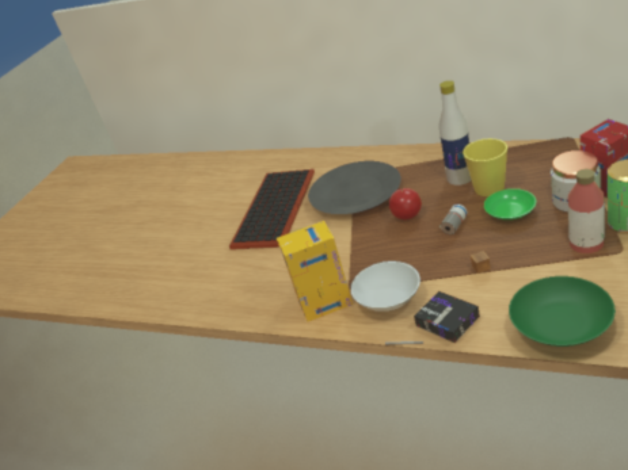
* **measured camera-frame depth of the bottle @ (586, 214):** 123 centimetres
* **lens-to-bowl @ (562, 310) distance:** 118 centimetres
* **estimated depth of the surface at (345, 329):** 128 centimetres
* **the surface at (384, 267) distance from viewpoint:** 135 centimetres
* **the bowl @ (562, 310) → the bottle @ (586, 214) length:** 18 centimetres
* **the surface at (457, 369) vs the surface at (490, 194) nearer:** the surface at (490, 194)
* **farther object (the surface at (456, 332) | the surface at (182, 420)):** the surface at (182, 420)
